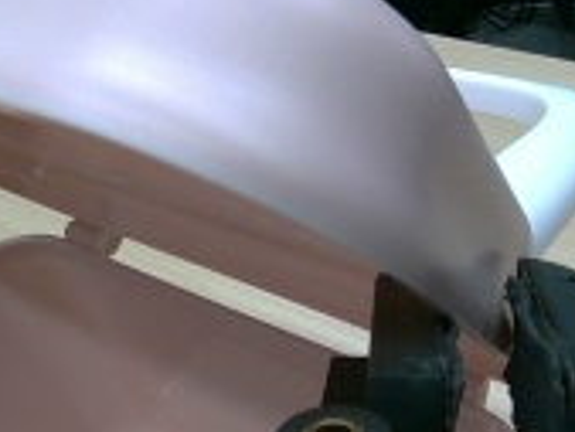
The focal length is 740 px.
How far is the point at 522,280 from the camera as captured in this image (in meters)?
0.106

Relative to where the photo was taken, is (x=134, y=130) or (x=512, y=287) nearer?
(x=134, y=130)

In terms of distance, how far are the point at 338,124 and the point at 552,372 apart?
35 millimetres

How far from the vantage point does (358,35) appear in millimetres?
81

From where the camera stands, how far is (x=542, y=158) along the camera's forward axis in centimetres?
15.9

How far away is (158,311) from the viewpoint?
0.269m

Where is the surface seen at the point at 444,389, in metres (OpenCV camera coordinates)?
(0.016, 0.018, 0.076)

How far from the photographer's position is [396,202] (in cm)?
8.4

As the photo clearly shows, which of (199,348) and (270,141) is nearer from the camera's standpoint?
(270,141)

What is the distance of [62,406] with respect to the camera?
330 millimetres

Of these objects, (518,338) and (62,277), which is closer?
(518,338)

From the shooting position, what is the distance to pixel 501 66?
572 millimetres

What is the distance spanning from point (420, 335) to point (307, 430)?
0.073 feet

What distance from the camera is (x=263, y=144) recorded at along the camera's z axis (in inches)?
3.06

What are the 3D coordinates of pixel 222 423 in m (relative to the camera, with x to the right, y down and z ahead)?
(-0.026, 0.087, 0.311)

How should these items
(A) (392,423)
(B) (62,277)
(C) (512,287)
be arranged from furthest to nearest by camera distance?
(B) (62,277)
(C) (512,287)
(A) (392,423)

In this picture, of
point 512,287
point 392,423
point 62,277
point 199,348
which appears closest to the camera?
point 392,423

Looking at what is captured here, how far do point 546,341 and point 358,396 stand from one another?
0.023m

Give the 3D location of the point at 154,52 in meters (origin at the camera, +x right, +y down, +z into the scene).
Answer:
(-0.013, -0.016, 0.079)

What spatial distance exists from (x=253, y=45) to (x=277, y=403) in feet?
0.667

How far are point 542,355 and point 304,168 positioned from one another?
0.110ft

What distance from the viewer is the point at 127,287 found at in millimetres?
271
